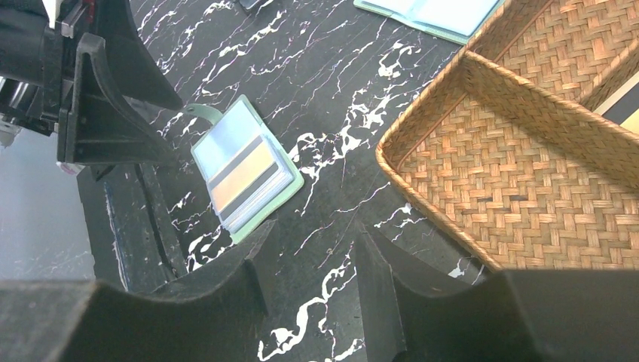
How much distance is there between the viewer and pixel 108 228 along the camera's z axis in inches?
18.73

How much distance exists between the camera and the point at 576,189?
9.02 inches

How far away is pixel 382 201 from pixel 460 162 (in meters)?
0.07

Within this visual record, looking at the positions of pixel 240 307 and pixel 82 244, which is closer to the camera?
pixel 240 307

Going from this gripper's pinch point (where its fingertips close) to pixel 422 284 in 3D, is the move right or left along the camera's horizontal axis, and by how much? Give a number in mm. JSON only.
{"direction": "right", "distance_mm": 24}

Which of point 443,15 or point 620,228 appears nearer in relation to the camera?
point 620,228

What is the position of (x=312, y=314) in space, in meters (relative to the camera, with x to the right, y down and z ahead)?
(-0.007, 0.118, 0.297)

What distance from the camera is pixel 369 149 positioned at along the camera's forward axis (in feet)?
1.04

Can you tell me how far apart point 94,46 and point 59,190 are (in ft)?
1.66

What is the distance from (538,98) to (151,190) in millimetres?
457

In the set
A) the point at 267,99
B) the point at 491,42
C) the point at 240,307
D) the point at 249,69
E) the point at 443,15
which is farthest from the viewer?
the point at 249,69

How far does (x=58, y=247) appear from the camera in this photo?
528mm

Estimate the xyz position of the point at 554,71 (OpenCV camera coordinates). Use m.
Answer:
(0.188, -0.090, 0.258)

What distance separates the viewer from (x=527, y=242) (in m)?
0.23

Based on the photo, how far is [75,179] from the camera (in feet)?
1.85

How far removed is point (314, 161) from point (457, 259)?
16.6 cm

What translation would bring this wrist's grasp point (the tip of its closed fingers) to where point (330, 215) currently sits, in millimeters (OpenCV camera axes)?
(12, 11, 168)

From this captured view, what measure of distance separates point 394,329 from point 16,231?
0.80 meters

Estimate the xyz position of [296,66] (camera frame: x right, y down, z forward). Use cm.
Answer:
(-2.8, -14.1, 39.2)

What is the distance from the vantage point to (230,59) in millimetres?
455

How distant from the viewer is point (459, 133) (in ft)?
0.92

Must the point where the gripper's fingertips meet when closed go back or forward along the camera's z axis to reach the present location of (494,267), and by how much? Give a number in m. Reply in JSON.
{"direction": "forward", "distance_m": 0.046}

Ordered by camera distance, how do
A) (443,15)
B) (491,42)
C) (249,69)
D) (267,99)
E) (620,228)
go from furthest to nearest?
1. (249,69)
2. (267,99)
3. (443,15)
4. (491,42)
5. (620,228)

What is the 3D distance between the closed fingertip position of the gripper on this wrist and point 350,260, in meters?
0.16

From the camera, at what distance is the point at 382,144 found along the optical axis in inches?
9.60

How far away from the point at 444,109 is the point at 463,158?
1.76 inches
